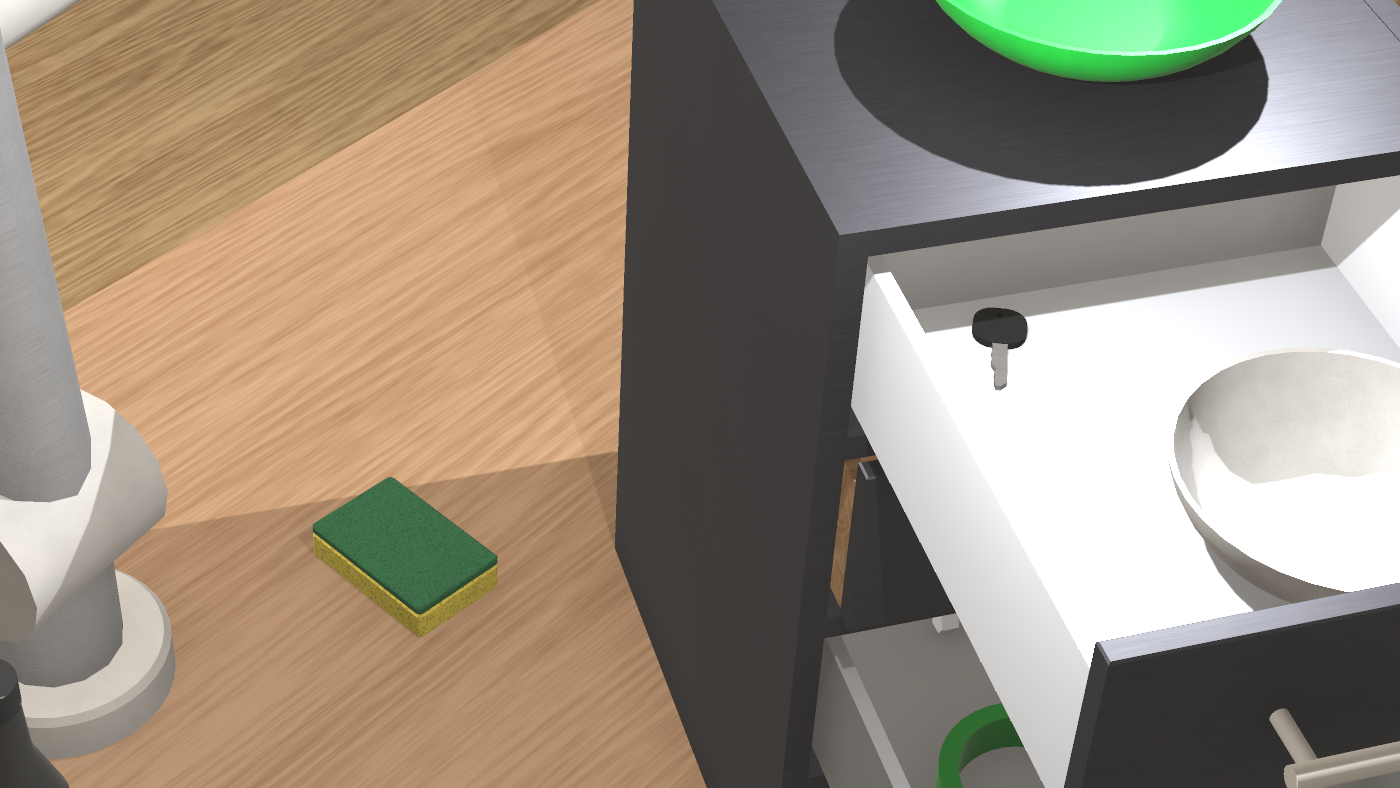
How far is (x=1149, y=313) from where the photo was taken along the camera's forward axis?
1.235m

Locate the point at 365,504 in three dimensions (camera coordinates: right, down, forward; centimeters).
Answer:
(-21.2, 7.0, 161.0)

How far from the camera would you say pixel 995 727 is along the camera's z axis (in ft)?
4.346

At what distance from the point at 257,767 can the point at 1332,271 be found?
2.203ft

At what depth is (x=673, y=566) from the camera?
1477 mm

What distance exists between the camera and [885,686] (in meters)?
1.367

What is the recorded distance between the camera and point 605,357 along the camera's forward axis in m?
1.768

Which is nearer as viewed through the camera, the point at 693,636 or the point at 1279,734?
the point at 1279,734

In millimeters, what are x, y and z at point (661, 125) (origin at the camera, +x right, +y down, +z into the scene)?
(-20, -141, 1341)

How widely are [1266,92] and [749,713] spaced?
43.0cm

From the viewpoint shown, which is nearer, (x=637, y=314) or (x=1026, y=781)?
(x=1026, y=781)

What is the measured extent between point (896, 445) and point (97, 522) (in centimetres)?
50.8

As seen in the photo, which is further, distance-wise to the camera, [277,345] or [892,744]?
[277,345]

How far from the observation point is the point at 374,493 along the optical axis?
161.8 centimetres

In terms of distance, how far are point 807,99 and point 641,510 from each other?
0.441 meters

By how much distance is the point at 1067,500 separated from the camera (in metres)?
1.134

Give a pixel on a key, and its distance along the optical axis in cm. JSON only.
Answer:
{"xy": [999, 337], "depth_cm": 121.0}

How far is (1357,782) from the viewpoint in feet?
4.371
